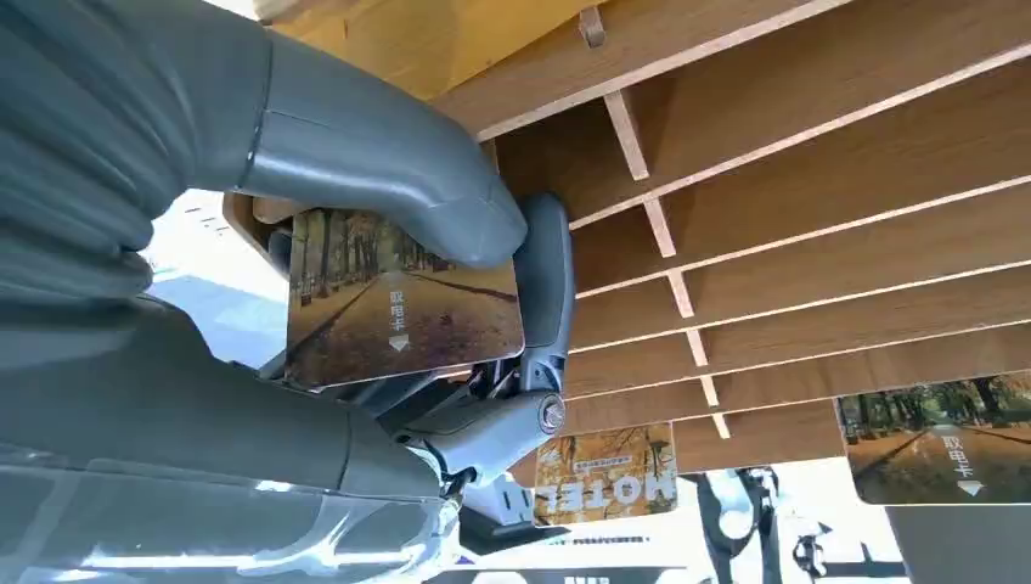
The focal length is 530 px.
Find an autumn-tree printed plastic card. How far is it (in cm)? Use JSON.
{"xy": [607, 471], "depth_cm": 19.9}
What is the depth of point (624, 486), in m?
0.19
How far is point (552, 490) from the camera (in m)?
0.20
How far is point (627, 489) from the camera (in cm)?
18.9
